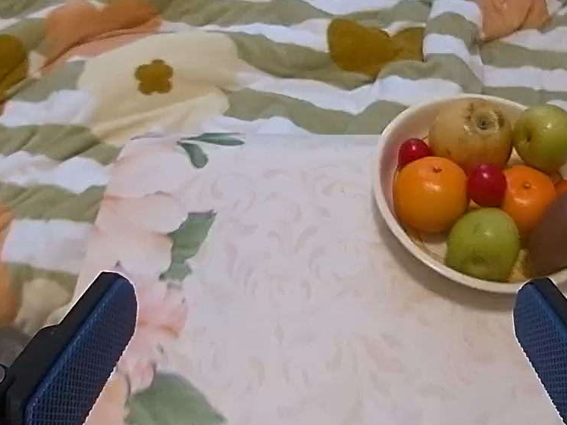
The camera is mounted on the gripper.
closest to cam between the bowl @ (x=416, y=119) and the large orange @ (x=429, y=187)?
Looks like the large orange.
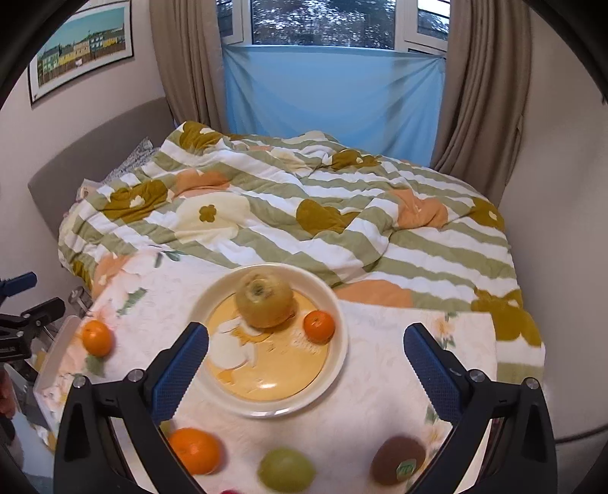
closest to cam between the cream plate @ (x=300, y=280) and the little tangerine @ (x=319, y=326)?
Looks like the little tangerine.
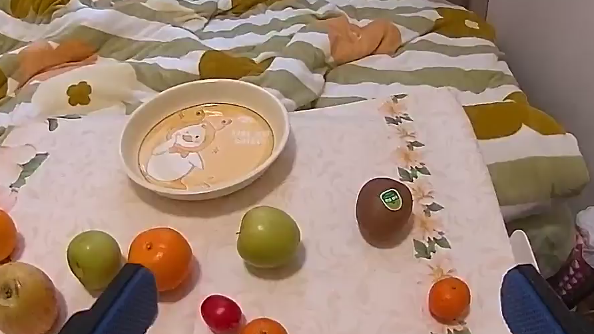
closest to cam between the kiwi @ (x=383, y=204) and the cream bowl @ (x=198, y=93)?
Looks like the kiwi.
